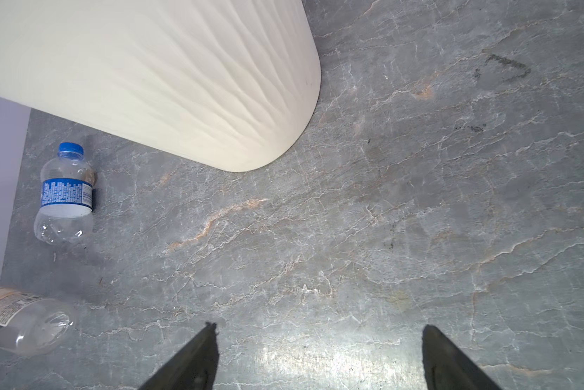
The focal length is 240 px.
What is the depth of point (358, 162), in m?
0.278
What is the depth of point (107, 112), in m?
0.158
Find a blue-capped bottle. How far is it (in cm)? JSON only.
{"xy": [62, 222], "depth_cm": 35.5}
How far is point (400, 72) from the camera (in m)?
0.278
